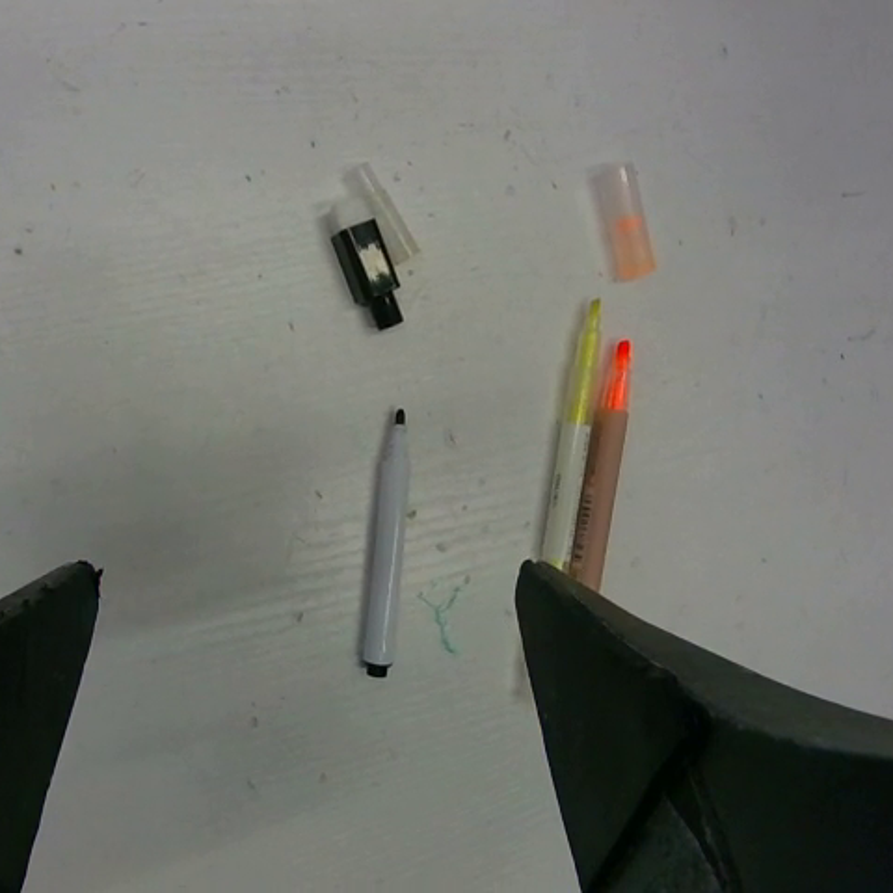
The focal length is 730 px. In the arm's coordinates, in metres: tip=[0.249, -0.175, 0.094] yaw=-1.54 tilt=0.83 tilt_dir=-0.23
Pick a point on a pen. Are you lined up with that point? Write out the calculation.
Pen: at (395, 464)
Going straight down, the gripper lands at: (252, 517)
Offset right in the image ≈ 0.047 m
Offset up in the image ≈ 0.016 m
Image right, in the arm's axes = (cos(yaw), sin(yaw)) = (cos(-1.54), sin(-1.54)) = (0.031, -1.000)
Image up, in the arm's axes = (-sin(yaw), cos(yaw)) = (1.000, 0.031)
Move = offset right × image right + offset up × image up = 0.047 × (0.031, -1.000) + 0.016 × (1.000, 0.031) = (0.017, -0.047) m
New position = tip + move = (0.249, -0.175) + (0.017, -0.047) = (0.266, -0.222) m
Length of the move = √(0.017² + (-0.047)²) = 0.050 m
Lined up (within 0.02 m)? 0.050 ≥ 0.02, so no
